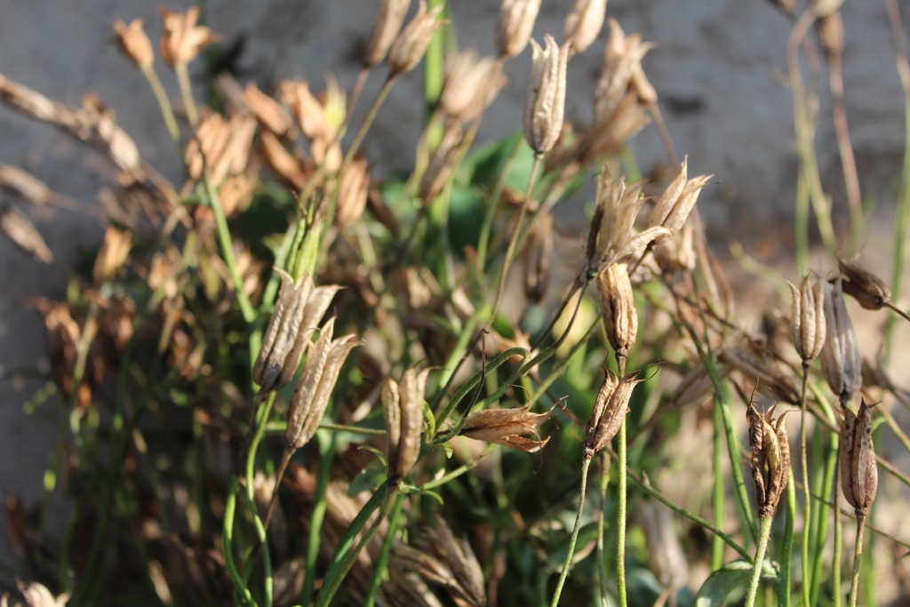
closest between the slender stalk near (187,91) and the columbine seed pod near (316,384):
The columbine seed pod
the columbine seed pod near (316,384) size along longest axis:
0.02m
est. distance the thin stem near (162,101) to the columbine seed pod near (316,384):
0.09m
